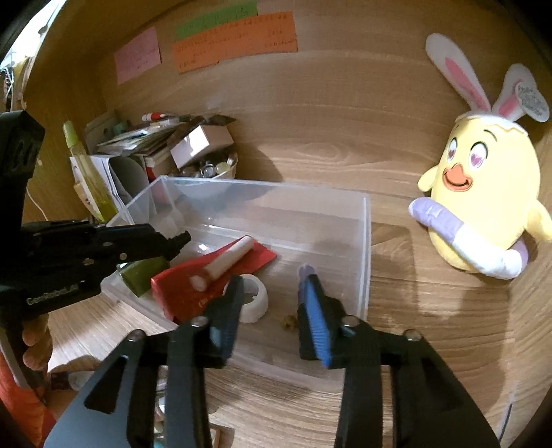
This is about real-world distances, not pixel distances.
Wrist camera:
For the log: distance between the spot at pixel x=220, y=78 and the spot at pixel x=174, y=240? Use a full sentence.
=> The vector from the spot at pixel x=220, y=78 to the spot at pixel x=174, y=240 has a length of 9.7 in.
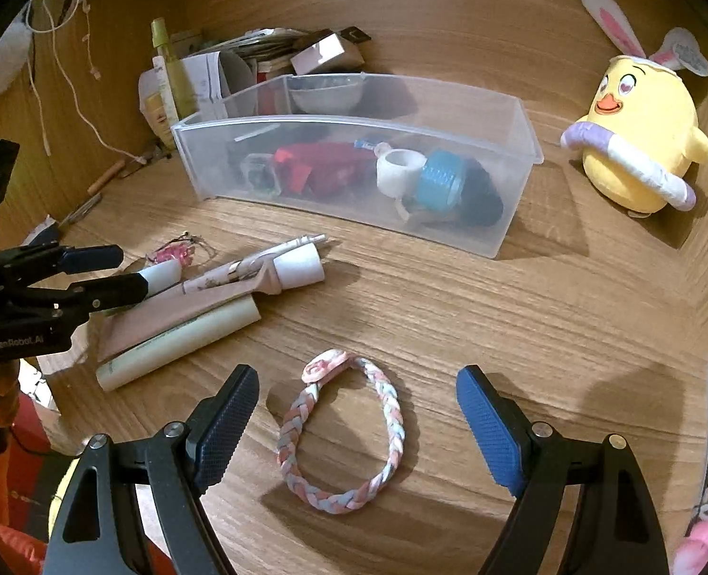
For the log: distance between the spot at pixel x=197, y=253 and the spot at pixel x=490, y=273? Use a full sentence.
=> The vector from the spot at pixel x=197, y=253 to the spot at pixel x=490, y=273 has a length of 7.7 in.
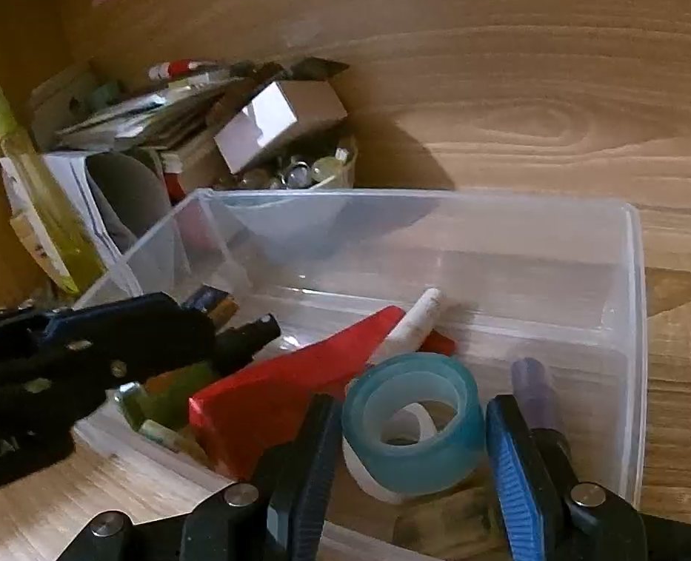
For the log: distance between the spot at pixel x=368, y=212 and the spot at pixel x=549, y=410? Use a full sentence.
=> The vector from the spot at pixel x=368, y=212 to the spot at pixel x=549, y=410 has a length of 5.1 in.
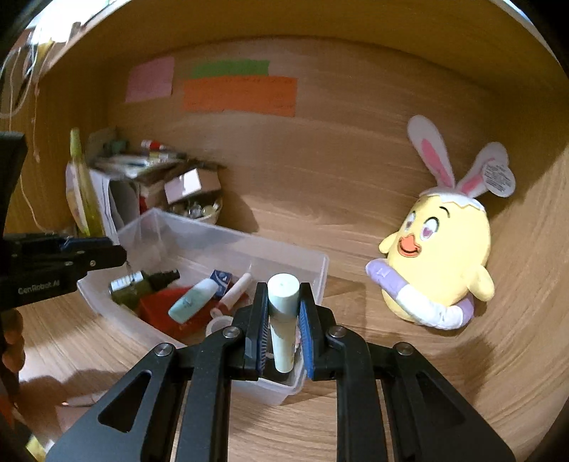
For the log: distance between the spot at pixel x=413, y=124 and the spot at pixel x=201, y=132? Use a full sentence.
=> The vector from the spot at pixel x=413, y=124 to the spot at pixel x=201, y=132 has a length of 13.5 in.
